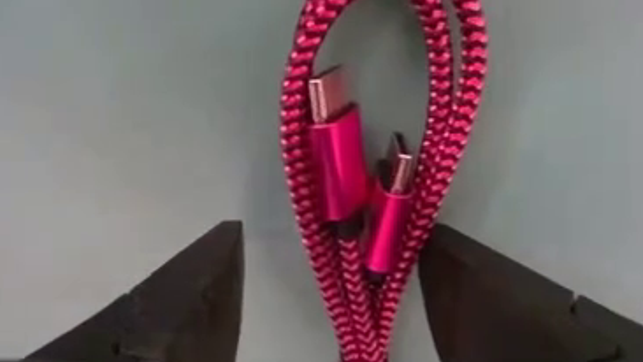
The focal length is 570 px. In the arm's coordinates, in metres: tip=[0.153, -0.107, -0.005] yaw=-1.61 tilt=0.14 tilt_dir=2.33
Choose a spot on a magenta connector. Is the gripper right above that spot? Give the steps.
Magenta connector: at (334, 134)
Spot straight below the gripper: (335, 246)
Gap right in the picture: about -0.001 m
Gap up in the picture: about 0.028 m
Picture right, in the arm's axes = (cos(yaw), sin(yaw)) = (cos(-1.61), sin(-1.61)) = (-0.039, -0.999)
Picture up, in the arm's axes = (-sin(yaw), cos(yaw)) = (0.999, -0.039)
Move = gap right * picture right + gap up * picture up = -0.001 * (-0.039, -0.999) + 0.028 * (0.999, -0.039) = (0.028, 0.000) m
Target = tip + move = (0.153, -0.107) + (0.028, 0.000) = (0.181, -0.107) m
Distance to move = sqrt(0.028^2 + 0.000^2) = 0.028 m
Lined up (within 0.02 m)? 0.028 >= 0.02, so no
